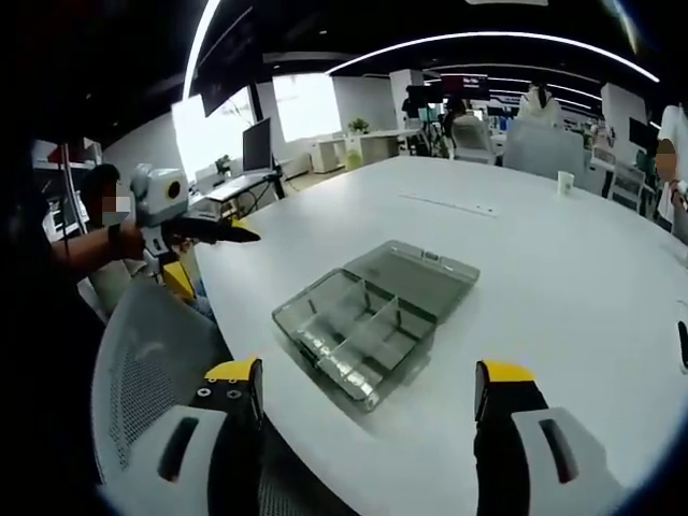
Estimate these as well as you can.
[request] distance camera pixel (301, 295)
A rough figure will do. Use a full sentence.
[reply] Looking through the camera, pixel (301, 295) is about 29cm away.
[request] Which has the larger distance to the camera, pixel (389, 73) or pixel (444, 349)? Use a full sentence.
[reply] Comparing pixel (389, 73) with pixel (444, 349), the object at greater depth is pixel (389, 73).
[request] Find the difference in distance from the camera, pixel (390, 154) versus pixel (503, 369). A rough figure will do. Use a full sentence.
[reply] Pixel (390, 154) is farther from the camera than pixel (503, 369) by 431cm.
